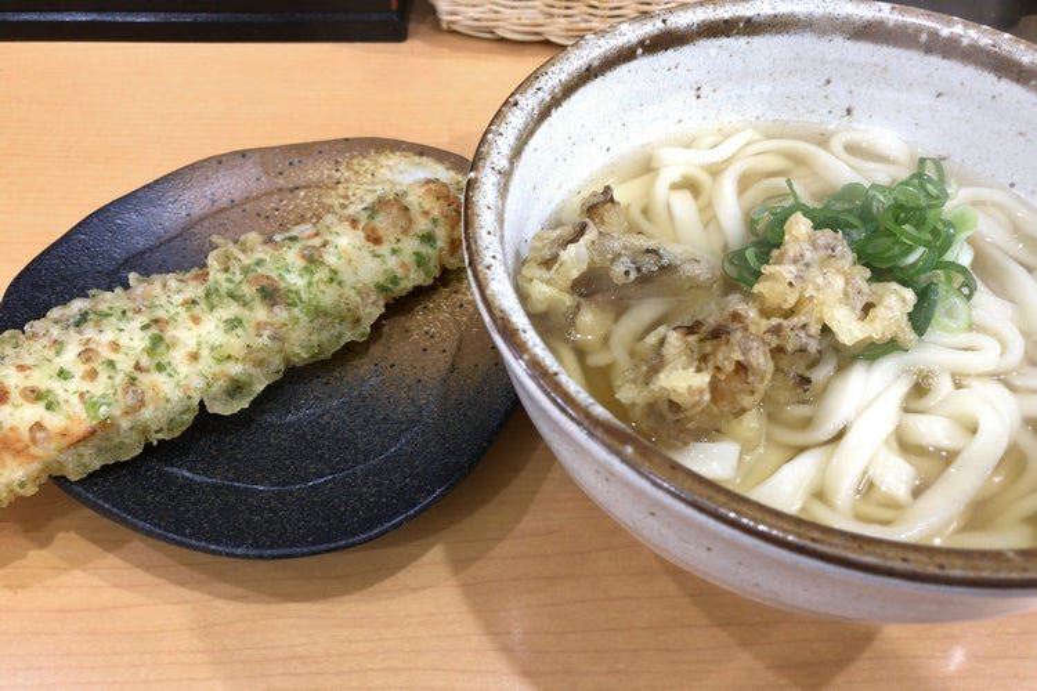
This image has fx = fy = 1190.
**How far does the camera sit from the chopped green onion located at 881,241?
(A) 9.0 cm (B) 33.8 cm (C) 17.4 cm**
B

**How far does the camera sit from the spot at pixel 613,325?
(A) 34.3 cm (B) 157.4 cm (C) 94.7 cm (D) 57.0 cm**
A

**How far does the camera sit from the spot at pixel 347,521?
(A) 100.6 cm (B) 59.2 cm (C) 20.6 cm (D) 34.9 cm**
D

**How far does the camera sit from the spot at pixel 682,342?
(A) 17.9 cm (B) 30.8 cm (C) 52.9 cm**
B

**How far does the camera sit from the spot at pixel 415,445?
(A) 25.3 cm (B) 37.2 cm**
B

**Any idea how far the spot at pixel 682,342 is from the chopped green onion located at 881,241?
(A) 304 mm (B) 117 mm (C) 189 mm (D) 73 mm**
D

